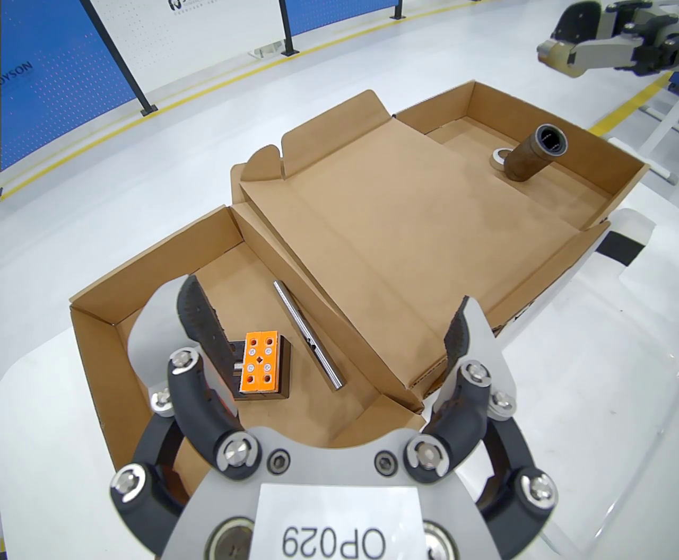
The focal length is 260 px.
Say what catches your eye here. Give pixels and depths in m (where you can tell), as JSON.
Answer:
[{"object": "orange-topped black block", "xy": [260, 363], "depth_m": 0.236}, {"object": "white ring", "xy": [498, 157]}, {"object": "thin metal rod", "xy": [308, 335], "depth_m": 0.285}, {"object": "brown tube", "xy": [536, 154], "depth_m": 0.344}]

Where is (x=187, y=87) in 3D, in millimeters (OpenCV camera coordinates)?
(-1360, -1892, 2317)

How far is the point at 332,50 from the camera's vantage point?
98.75 inches

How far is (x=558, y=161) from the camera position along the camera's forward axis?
41.1 centimetres

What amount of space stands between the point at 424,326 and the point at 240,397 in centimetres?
19.2

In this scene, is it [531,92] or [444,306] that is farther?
[531,92]

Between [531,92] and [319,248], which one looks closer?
[319,248]

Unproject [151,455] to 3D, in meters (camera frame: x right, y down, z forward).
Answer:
(-0.051, 0.049, 0.070)

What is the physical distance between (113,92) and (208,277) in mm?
2842

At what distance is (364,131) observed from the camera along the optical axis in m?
0.38

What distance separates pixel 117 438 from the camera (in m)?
0.21

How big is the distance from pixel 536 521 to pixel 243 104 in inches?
104.11

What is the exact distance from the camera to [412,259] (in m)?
0.27

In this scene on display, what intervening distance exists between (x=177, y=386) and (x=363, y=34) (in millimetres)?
3868

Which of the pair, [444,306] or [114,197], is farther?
[114,197]

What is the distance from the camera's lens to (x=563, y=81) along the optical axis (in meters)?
1.94

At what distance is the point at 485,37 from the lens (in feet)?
8.05

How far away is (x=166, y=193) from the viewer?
60.80 inches
